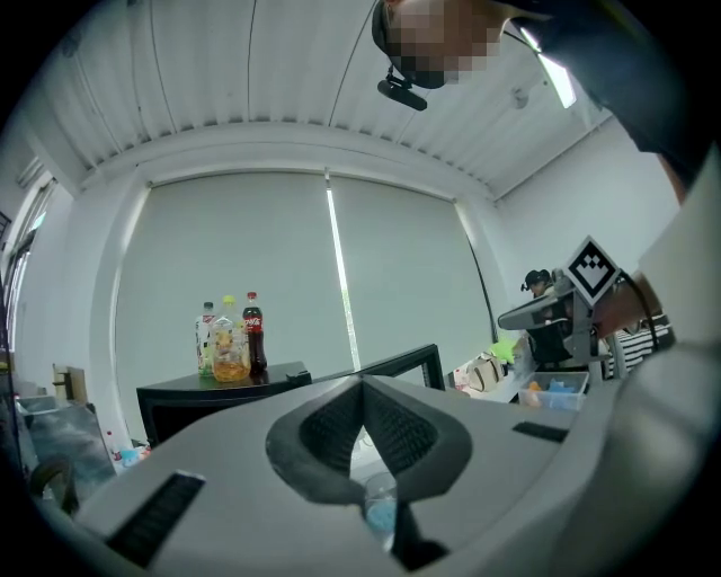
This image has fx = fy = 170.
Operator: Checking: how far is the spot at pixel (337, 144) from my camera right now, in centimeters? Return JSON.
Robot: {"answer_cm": 128.6}
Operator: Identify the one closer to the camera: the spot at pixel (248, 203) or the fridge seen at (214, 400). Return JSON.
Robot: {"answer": "fridge seen at (214, 400)"}
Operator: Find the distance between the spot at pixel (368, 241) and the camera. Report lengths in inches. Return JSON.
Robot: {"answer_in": 53.2}
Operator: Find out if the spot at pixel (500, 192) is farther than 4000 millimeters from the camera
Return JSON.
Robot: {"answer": false}
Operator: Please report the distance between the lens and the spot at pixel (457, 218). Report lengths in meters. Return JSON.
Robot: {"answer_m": 1.939}
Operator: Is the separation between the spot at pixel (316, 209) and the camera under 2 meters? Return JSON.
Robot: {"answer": true}
